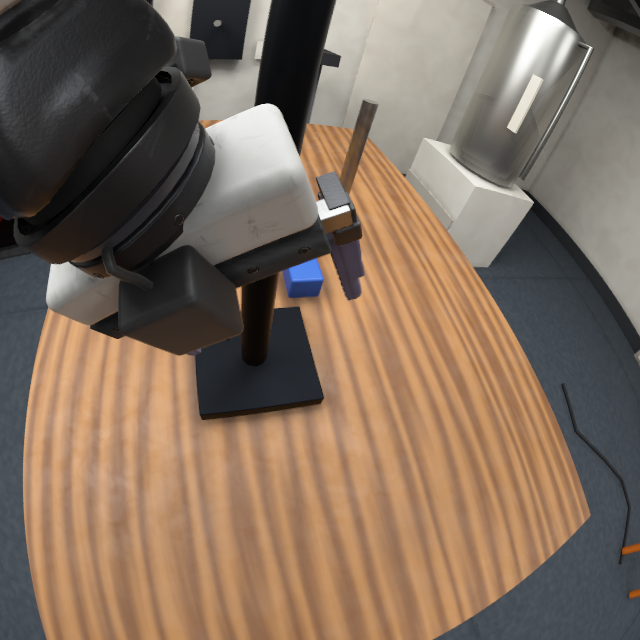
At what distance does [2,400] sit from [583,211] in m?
5.59

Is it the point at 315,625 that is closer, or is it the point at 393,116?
the point at 315,625

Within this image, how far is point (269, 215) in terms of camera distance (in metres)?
0.09

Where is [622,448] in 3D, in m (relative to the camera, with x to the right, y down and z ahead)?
(2.424, 1.030, 1.510)

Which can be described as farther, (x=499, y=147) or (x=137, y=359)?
(x=499, y=147)

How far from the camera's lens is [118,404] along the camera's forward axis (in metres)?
0.39

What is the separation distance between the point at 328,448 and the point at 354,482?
6.3 cm

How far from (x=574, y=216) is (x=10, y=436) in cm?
554.8

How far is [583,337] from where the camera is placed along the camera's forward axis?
214.5cm

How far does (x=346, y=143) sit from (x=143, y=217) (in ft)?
4.06

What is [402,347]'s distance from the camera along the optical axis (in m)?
0.56

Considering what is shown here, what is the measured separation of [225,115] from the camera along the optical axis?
2.15m

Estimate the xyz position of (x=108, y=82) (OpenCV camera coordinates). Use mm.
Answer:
(-43, -48, 40)

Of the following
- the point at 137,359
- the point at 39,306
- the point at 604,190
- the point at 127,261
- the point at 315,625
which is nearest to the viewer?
the point at 127,261

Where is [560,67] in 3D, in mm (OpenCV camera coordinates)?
(1335, -1402, 951)

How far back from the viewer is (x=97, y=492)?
0.30 meters

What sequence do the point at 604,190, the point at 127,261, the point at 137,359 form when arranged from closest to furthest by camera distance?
the point at 127,261 → the point at 137,359 → the point at 604,190

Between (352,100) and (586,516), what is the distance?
9.736 feet

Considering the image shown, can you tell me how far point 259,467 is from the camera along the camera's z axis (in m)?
0.39

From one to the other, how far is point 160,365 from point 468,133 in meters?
2.06

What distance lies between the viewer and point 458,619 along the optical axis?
11.07 inches

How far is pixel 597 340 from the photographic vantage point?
7.189 feet

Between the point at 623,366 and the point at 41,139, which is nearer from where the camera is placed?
the point at 41,139
